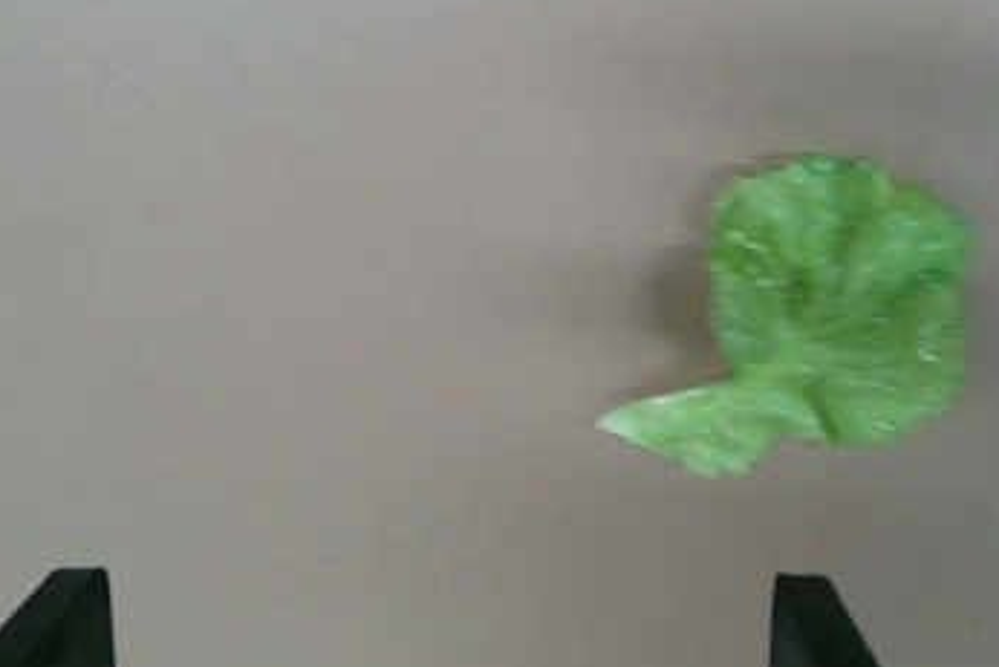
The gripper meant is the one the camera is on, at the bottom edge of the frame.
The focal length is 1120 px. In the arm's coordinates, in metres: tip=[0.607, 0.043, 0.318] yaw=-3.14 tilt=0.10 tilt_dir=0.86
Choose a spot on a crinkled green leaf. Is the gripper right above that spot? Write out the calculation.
Crinkled green leaf: at (838, 261)
Spot straight below the gripper: (535, 237)
Error right in the picture ≈ 0.126 m
Error up in the picture ≈ -0.008 m
Picture right, in the arm's axes = (cos(yaw), sin(yaw)) = (cos(-3.14), sin(-3.14)) = (-1.000, -0.002)
Picture up, in the arm's axes = (-sin(yaw), cos(yaw)) = (0.002, -1.000)
Move = error right × picture right + error up × picture up = 0.126 × (-1.000, -0.002) + (-0.008) × (0.002, -1.000) = (-0.126, 0.008) m
Target = tip + move = (0.607, 0.043) + (-0.126, 0.008) = (0.481, 0.051) m
Length of the move = √((-0.126)² + 0.008²) = 0.126 m
Lined up (within 0.02 m)? 0.126 ≥ 0.02, so no
